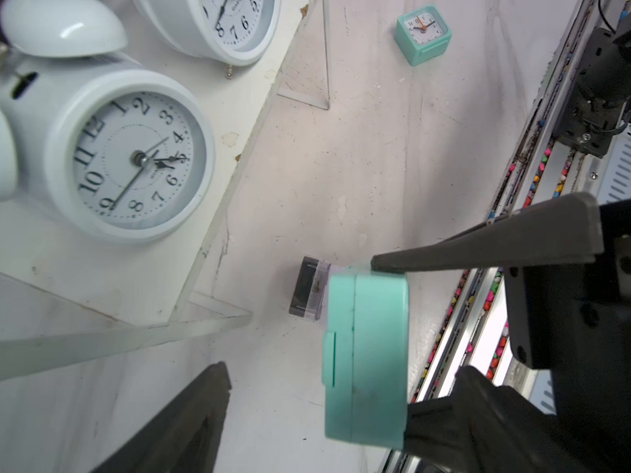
Prompt: If the mint green clock near (x=366, y=356) were moved to exactly where the small dark-framed clock near (x=310, y=290) is, would it look smaller in the photo?
Response: Yes.

Prompt: Suppose someone stood far beyond both objects, looking straight back toward the camera. Which would be nearer to them, the small dark-framed clock near (x=310, y=290) or the mint green clock near (x=366, y=356)?
Response: The small dark-framed clock.

